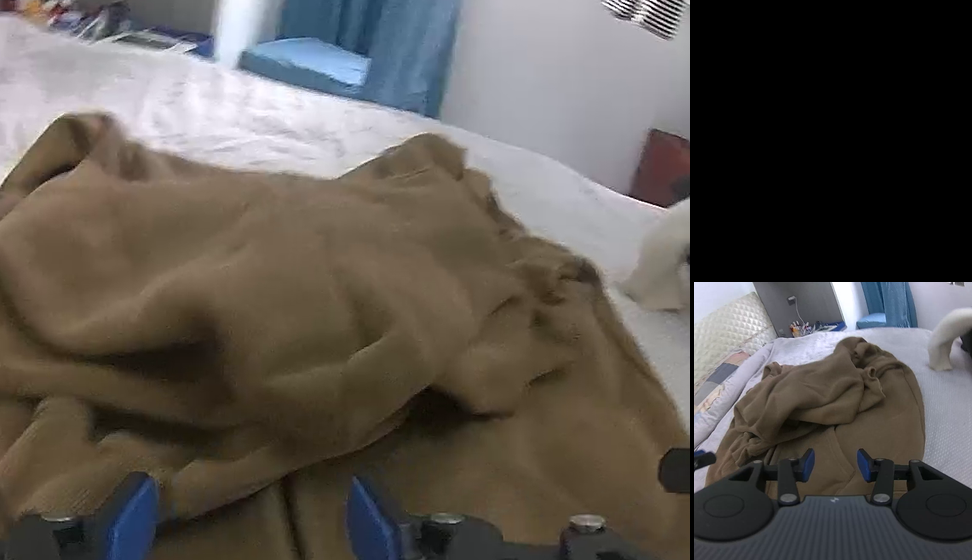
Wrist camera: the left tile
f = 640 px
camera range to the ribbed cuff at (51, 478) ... 28.8 centimeters
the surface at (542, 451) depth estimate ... 37.1 centimeters
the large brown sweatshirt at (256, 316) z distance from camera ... 30.1 centimeters
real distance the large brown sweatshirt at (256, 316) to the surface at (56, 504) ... 13.8 centimeters
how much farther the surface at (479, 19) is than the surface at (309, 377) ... 181.8 centimeters
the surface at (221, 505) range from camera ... 31.1 centimeters
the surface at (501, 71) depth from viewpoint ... 220.6 centimeters
